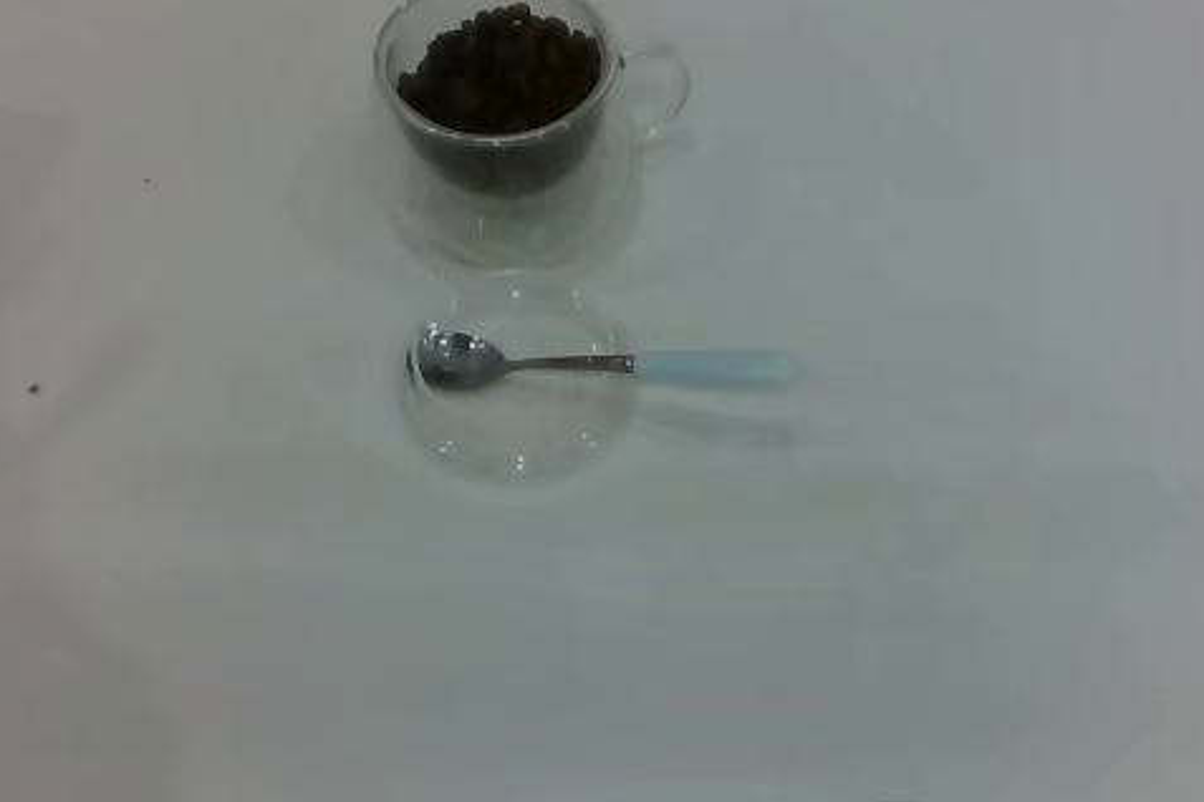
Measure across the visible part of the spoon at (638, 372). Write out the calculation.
Real span: about 13.9 cm
Endpoints: (410, 355), (782, 384)
Span in pixels = sqrt((782 - 410)^2 + (384 - 355)^2) = 373 px
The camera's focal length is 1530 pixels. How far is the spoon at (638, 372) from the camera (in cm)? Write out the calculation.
Distance from the camera = focal length * real span / span in pixels = 1530 * 13.9 / 373 = 57.0 cm
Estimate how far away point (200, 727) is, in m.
0.501
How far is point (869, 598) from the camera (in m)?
0.526
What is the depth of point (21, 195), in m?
0.622
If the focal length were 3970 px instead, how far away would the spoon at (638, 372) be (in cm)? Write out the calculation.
Distance from the camera = focal length * real span / span in pixels = 3970 * 13.9 / 373 = 147.9 cm
